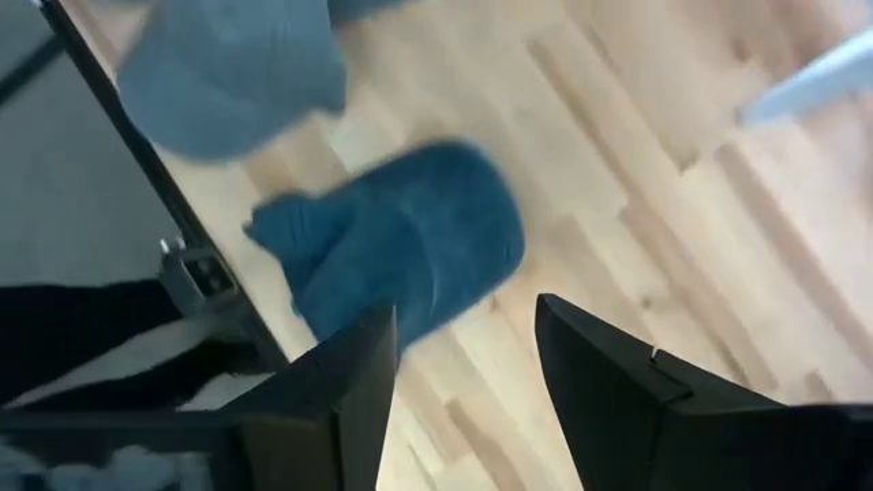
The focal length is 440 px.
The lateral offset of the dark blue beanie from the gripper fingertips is twenty-eight millimetres left.
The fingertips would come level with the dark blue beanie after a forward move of two hundred eighteen millimetres.
